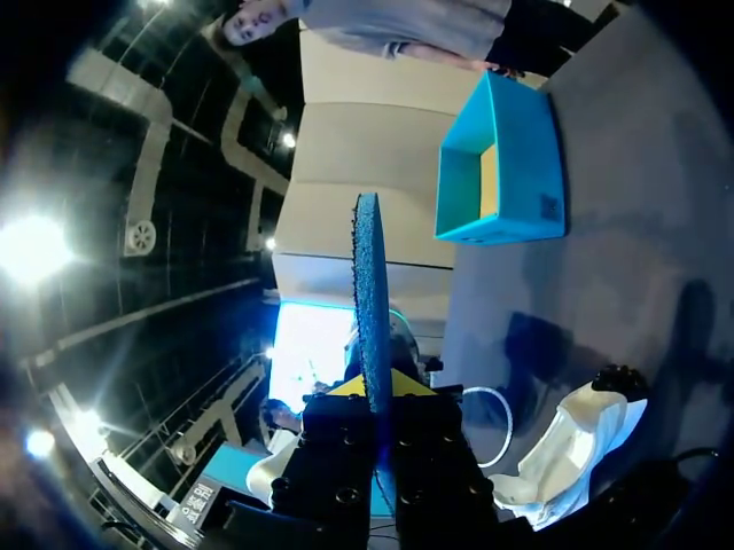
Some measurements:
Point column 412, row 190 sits one hundred ninety-three centimetres from the camera.
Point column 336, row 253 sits one hundred eighty centimetres from the camera.
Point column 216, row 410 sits four hundred one centimetres from the camera.
